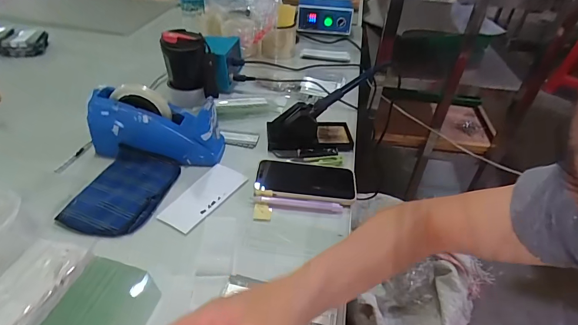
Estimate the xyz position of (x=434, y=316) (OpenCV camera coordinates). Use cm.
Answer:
(37.9, 40.2, 92.7)

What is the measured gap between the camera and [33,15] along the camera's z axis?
1.422 meters

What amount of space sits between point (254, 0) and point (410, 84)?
676 mm

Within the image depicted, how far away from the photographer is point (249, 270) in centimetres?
46.0

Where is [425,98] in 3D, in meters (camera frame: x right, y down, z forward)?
(0.596, -0.282, 1.553)

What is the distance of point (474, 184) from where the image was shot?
57.52 inches

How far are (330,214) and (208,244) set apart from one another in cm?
18.7

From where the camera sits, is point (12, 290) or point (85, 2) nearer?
point (12, 290)

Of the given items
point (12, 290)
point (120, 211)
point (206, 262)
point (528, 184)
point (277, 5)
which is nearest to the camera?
point (528, 184)

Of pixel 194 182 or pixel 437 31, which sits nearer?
pixel 194 182

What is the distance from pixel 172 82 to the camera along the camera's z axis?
727 mm

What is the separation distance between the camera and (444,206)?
410 mm

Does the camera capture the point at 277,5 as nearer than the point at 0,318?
No

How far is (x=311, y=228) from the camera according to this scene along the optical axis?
524mm

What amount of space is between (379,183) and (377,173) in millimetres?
62

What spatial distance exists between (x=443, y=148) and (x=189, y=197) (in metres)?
1.131

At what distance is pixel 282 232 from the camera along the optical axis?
0.509 m

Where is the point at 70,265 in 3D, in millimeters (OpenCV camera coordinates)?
(-231, 109, 376)

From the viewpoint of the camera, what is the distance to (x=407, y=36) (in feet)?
4.544

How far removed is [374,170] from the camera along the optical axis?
1440 mm

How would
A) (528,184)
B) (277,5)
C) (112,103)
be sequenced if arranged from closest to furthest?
1. (528,184)
2. (112,103)
3. (277,5)

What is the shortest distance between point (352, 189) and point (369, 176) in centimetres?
90.6

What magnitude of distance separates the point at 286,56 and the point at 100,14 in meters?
0.898
